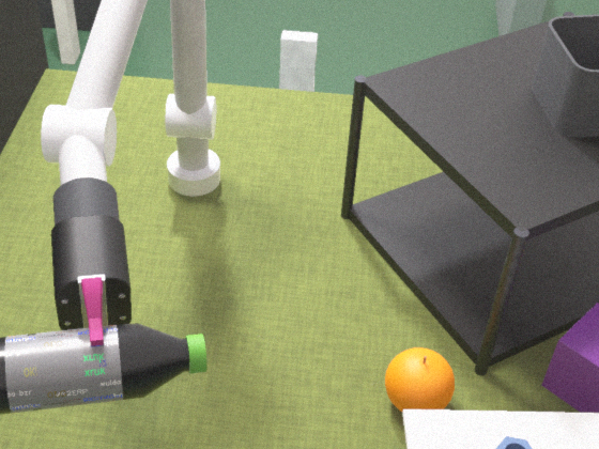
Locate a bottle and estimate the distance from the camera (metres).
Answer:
(85, 367), 0.667 metres

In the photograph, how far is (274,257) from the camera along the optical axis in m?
1.117

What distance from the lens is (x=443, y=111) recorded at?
990 mm

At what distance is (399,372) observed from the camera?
3.044 feet

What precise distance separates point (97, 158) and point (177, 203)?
1.253 ft

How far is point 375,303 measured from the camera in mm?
1070

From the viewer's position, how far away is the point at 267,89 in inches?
53.99

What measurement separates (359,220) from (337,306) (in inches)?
5.28

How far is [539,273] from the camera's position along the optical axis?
109.5cm

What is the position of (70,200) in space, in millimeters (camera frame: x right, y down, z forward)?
(-193, -20, 756)

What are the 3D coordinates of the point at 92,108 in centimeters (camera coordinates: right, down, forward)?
(-18.9, -10.6, 81.9)

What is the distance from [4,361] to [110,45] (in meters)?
0.324

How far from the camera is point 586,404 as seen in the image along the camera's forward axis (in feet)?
3.147

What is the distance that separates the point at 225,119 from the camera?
1.314 m
